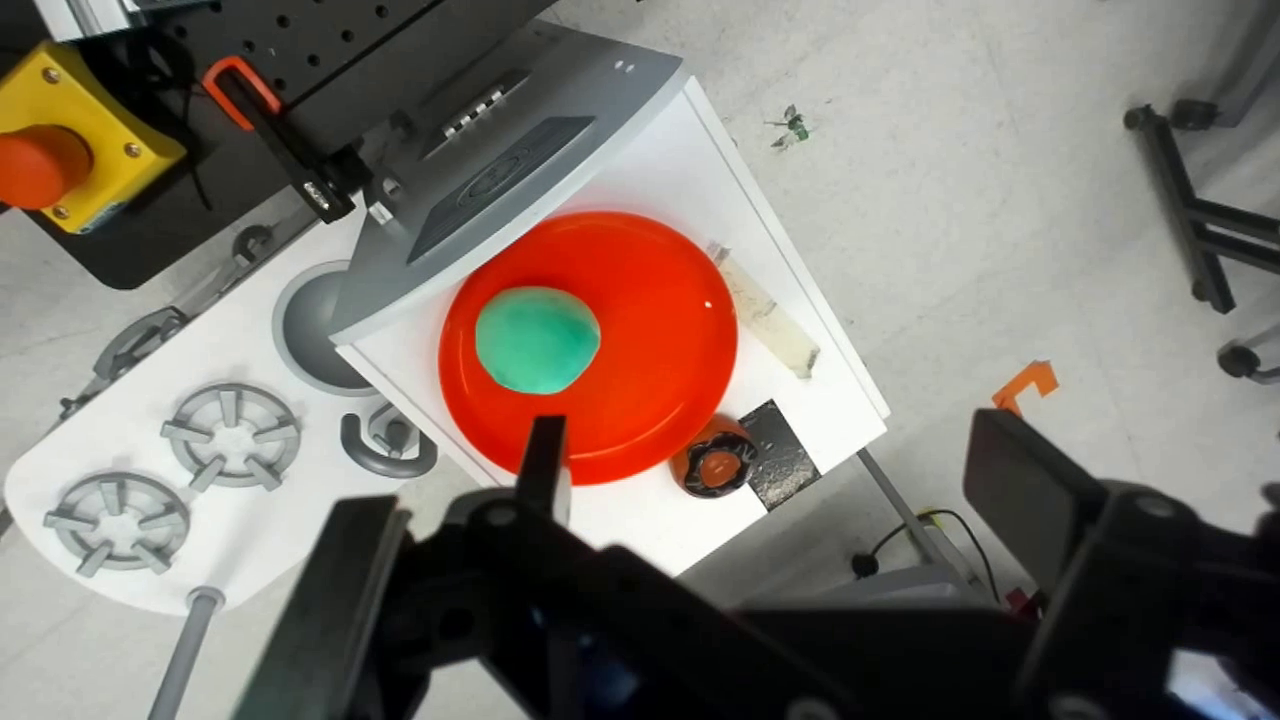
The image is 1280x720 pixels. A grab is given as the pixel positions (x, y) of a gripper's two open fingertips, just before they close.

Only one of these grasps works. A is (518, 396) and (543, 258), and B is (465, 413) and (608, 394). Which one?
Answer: A

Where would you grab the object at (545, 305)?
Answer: [[459, 328], [609, 331]]

